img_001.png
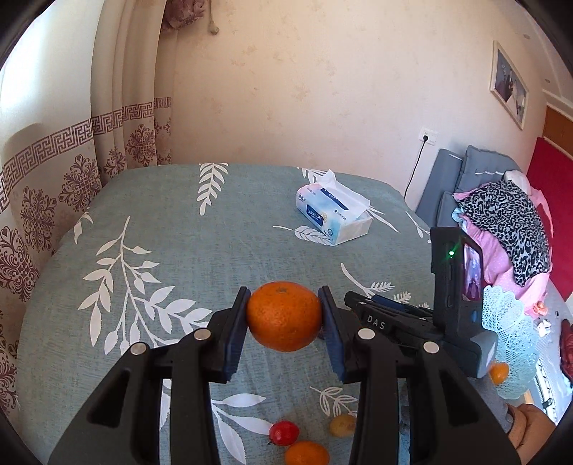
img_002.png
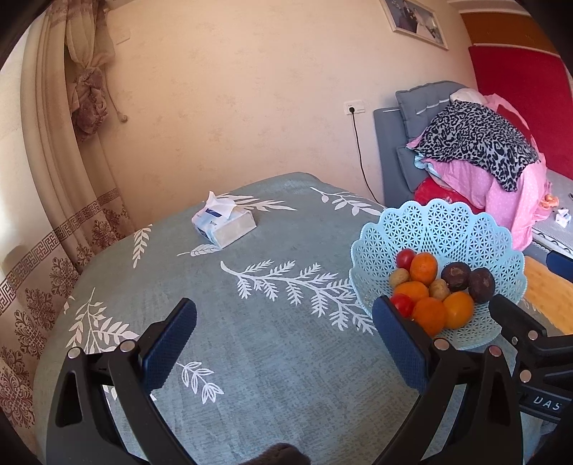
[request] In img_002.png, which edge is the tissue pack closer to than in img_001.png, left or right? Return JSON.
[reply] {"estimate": "left"}
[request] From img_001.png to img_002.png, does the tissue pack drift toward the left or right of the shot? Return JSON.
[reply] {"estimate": "left"}
